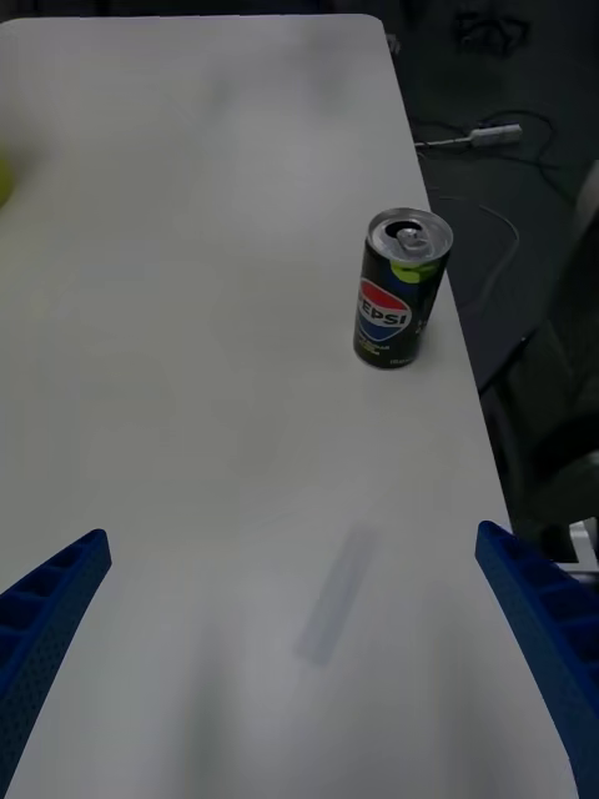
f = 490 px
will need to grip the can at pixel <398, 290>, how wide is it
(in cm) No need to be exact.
I'd put it at 5 centimeters.
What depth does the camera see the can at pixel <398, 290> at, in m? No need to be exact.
Somewhere near 0.30 meters.
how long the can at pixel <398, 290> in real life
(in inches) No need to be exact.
My estimate is 4 inches.
